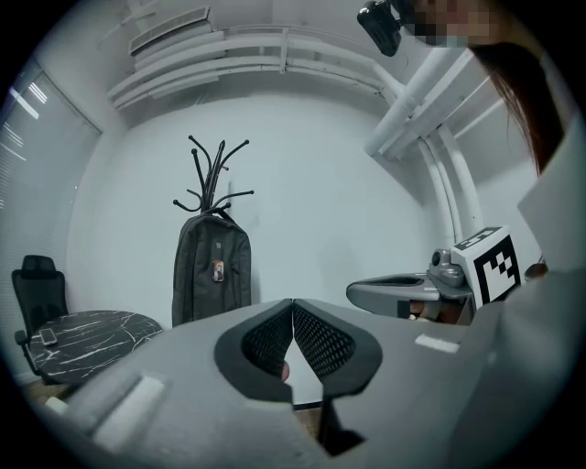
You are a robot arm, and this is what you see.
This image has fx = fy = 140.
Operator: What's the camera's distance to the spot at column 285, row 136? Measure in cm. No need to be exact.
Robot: 97 centimetres
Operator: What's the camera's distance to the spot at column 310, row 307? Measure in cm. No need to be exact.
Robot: 9 centimetres
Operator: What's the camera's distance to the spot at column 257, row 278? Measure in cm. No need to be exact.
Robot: 74 centimetres
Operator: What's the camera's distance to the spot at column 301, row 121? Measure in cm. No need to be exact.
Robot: 103 centimetres
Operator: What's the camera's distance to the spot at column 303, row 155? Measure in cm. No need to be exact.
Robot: 94 centimetres
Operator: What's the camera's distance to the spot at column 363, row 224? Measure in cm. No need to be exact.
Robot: 88 centimetres
